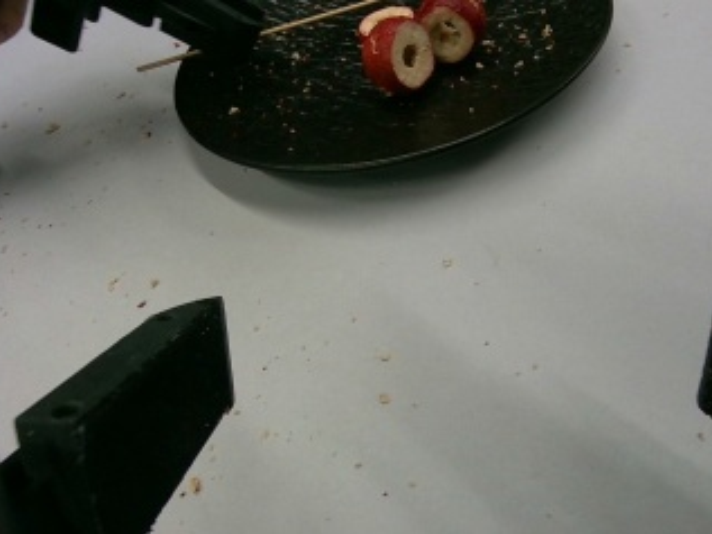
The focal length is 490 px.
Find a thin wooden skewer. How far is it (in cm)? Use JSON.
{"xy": [162, 61], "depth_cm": 29.6}
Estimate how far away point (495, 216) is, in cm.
17.8
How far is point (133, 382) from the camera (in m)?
0.064
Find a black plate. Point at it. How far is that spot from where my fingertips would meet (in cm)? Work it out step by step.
Where the fingertips would meet: pixel (457, 297), depth ≈ 11.2 cm
Black plate: pixel (288, 113), depth ≈ 22.1 cm
Ahead = object depth - fingertip depth = 22.1 - 11.2 = 10.9 cm
Right of the fingertips ≈ -6.8 cm
Down from the fingertips ≈ -7.7 cm
Distance = √(ahead² + right² + down²) = √(10.9² + (-6.8)² + (-7.7)²) = 15.0 cm
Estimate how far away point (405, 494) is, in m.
0.126
